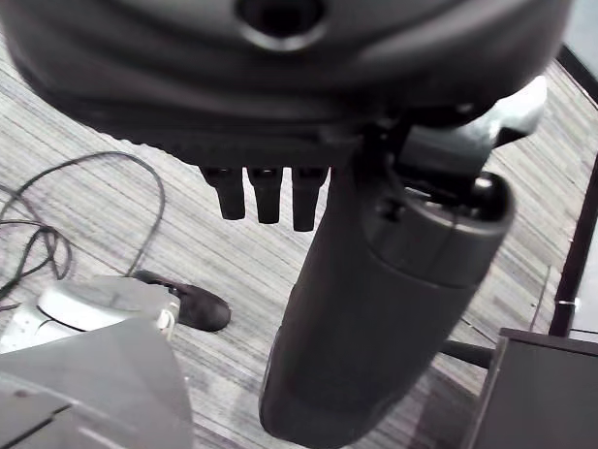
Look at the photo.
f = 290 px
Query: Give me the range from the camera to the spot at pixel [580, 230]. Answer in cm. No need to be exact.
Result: 99 centimetres, roughly.
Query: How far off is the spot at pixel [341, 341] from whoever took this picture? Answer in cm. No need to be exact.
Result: That's 9 centimetres.
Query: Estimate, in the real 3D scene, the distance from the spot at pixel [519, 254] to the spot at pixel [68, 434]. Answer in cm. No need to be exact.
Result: ~110 centimetres
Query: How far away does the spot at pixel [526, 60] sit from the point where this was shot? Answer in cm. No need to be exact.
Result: 5 centimetres.
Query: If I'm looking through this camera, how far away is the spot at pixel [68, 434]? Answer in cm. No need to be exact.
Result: About 10 centimetres.
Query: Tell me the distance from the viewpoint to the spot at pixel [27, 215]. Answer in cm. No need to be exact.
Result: About 53 centimetres from the camera.
